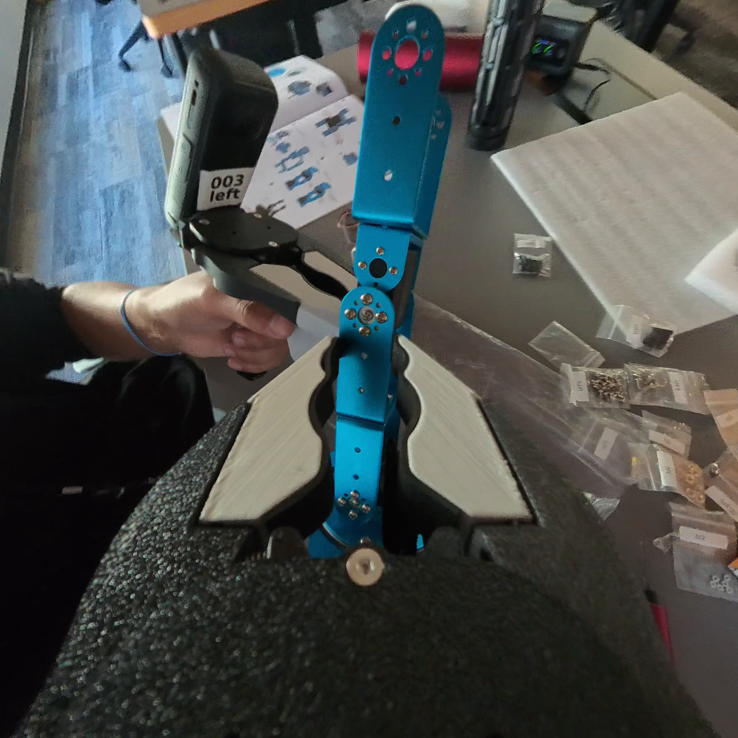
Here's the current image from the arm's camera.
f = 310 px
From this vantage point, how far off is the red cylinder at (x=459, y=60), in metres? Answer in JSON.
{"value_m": 0.447}

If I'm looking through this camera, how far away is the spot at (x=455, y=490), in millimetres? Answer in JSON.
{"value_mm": 68}

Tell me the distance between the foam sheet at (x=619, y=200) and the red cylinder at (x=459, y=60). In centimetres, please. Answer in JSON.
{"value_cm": 30.6}

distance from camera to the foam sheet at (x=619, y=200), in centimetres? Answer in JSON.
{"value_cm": 37.2}

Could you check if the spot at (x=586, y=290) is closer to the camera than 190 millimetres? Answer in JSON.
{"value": false}

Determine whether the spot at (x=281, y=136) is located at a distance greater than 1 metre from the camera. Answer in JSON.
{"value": false}

